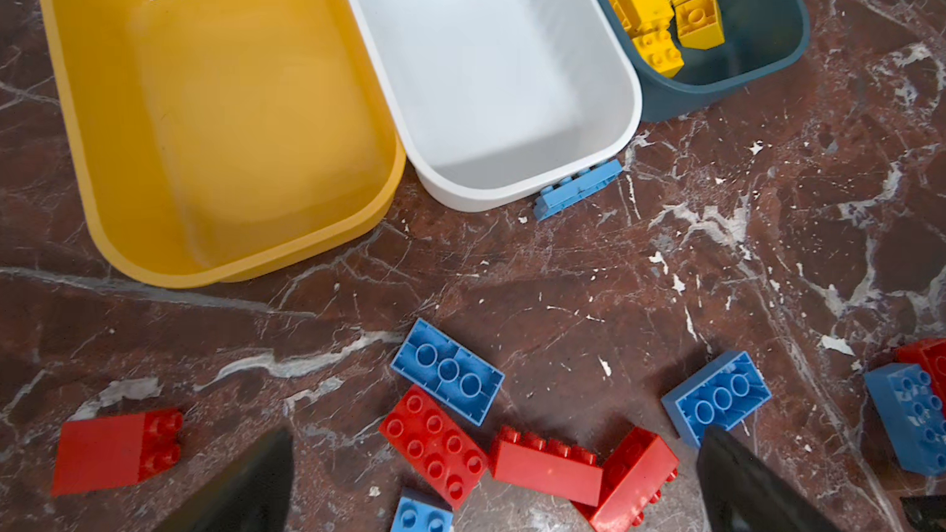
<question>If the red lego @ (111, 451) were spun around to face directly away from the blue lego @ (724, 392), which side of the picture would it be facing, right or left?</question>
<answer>left</answer>
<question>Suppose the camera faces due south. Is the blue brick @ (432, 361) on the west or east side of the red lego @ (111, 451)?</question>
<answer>west</answer>
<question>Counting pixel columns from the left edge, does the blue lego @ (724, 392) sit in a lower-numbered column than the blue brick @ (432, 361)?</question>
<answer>no</answer>
